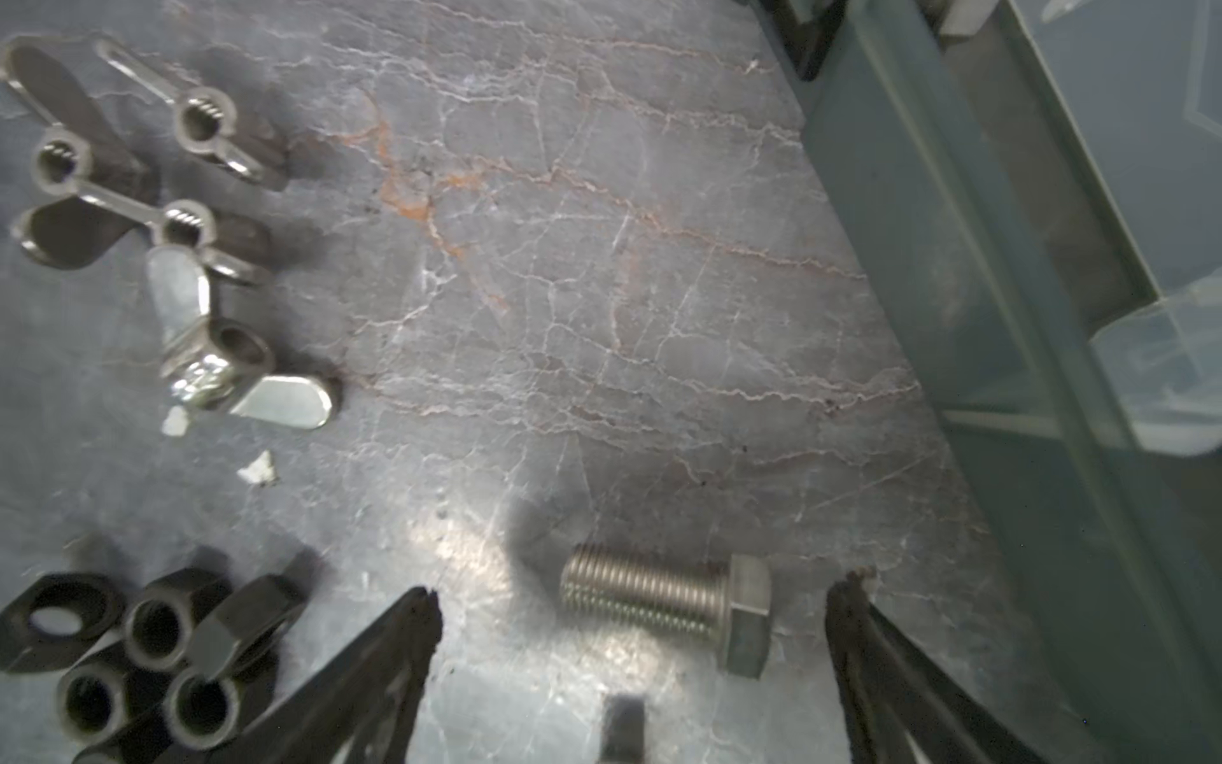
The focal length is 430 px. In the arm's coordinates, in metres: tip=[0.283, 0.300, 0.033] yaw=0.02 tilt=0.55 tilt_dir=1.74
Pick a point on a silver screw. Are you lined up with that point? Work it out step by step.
Silver screw: pixel (668, 601)
Spot straight below the gripper: (628, 584)
Gap right in the picture ≈ 0.010 m
Gap up in the picture ≈ -0.003 m
Picture right, in the arm's axes = (cos(yaw), sin(yaw)) = (cos(0.02), sin(0.02)) = (1.000, 0.020)
Picture up, in the arm's axes = (-sin(yaw), cos(yaw)) = (-0.020, 1.000)
Move = gap right × picture right + gap up × picture up = 0.010 × (1.000, 0.020) + (-0.003) × (-0.020, 1.000) = (0.010, -0.003) m
New position = tip + move = (0.283, 0.300) + (0.010, -0.003) = (0.293, 0.297) m
Distance to move = √(0.010² + (-0.003)²) = 0.010 m
Lined up (within 0.02 m)? 0.010 < 0.02, so yes
